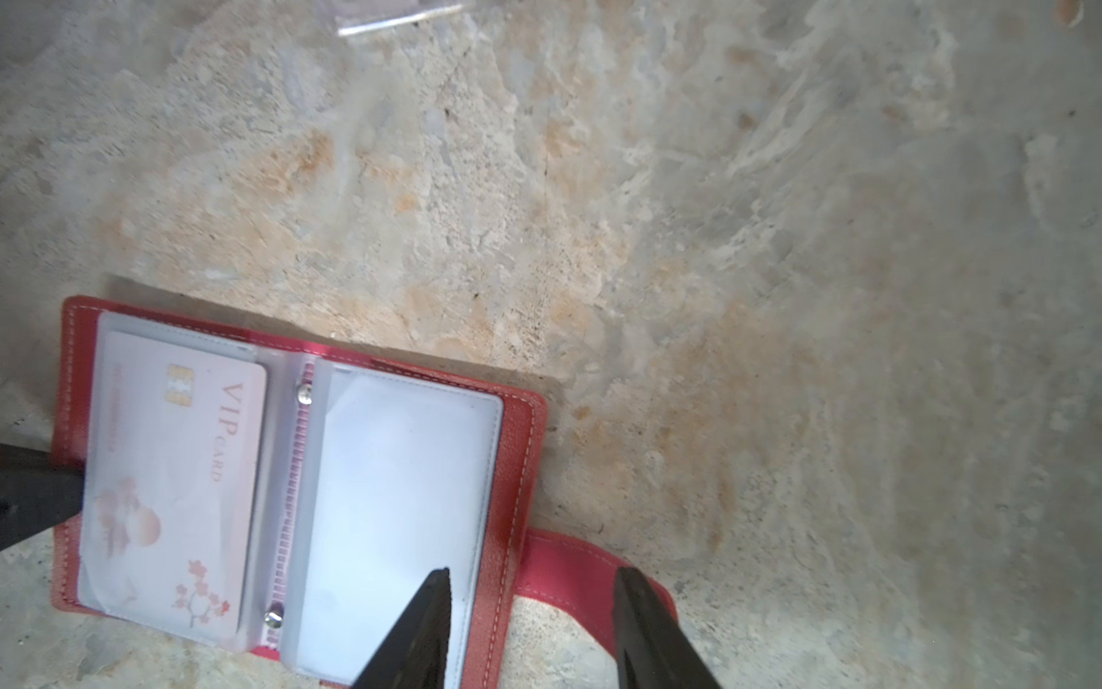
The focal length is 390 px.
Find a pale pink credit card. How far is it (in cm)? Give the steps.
Pixel: (178, 405)
Endpoints: (152, 626), (184, 347)
Size in the image = sqrt((184 - 152)^2 + (626 - 347)^2) = 281 px
Actual size ≈ 8.7 cm
Distance from the camera = focal length * actual size / size in the image = 390 * 8.7 / 281 = 12.1 cm
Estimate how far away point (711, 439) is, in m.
0.120
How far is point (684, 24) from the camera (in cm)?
11.5
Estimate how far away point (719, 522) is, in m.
0.121
